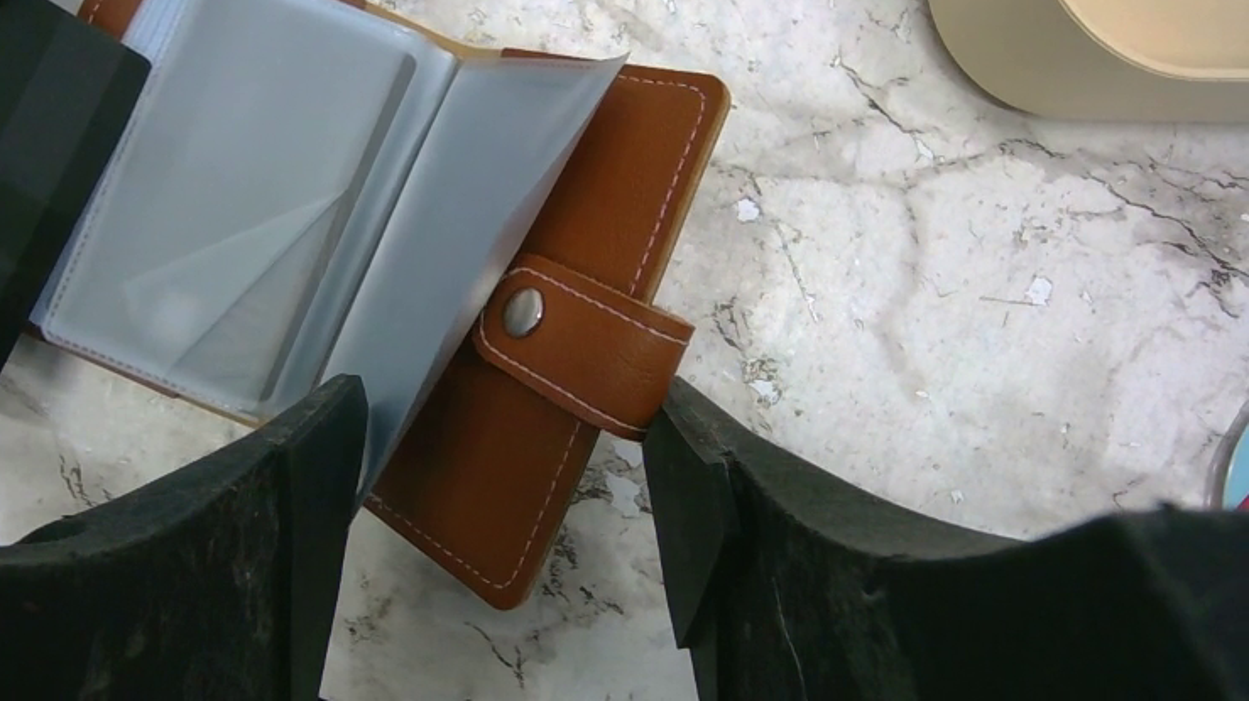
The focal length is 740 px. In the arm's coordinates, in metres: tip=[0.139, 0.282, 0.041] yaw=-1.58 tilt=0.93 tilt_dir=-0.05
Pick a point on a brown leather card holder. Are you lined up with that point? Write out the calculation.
Brown leather card holder: at (565, 379)
Where the gripper would land if lowered vertically: (504, 390)
Gap right in the picture ≈ 0.010 m
Gap up in the picture ≈ 0.004 m
Picture right, in the arm's axes = (cos(yaw), sin(yaw)) = (cos(-1.58), sin(-1.58)) = (-0.009, -1.000)
Picture up, in the arm's axes = (-sin(yaw), cos(yaw)) = (1.000, -0.009)
Move = gap right · picture right + gap up · picture up = 0.010 · (-0.009, -1.000) + 0.004 · (1.000, -0.009) = (0.004, -0.010) m
Target = tip + move = (0.139, 0.282) + (0.004, -0.010) = (0.143, 0.272) m
Length of the move = √(0.004² + (-0.010)²) = 0.011 m
Lined up (within 0.02 m)? 0.011 < 0.02, so yes
